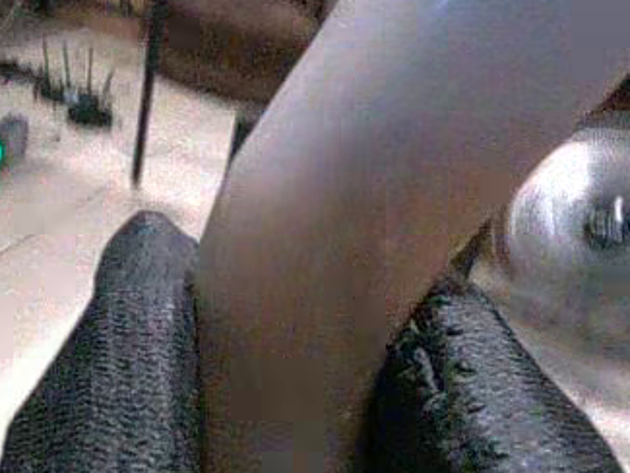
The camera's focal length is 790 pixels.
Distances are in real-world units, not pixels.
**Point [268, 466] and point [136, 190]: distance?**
approx 1805 millimeters

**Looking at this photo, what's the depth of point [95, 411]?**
Depth: 59 millimeters.

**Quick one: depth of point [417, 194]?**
Maybe 69 millimeters.

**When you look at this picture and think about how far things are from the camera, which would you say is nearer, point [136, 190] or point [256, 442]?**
The nearer one is point [256, 442].

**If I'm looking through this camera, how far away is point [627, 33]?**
Depth: 70 millimeters.

